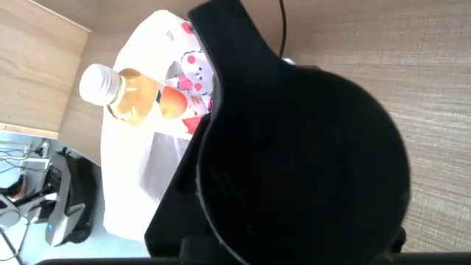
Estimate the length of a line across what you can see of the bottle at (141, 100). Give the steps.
Real size ≈ 12.2 cm
Opposite edges: (81, 77), (186, 118)
Apparent size = √((186 - 81)² + (118 - 77)²) = 113 px
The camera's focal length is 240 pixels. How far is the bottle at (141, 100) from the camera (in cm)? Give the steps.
Depth = focal length × real size / apparent size = 240 × 12.2 / 113 = 25.9 cm
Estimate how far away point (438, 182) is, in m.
0.203
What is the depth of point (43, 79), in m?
0.629
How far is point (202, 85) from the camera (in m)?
0.327
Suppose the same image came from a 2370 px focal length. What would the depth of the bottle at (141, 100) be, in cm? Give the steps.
Depth = focal length × real size / apparent size = 2370 × 12.2 / 113 = 255.9 cm
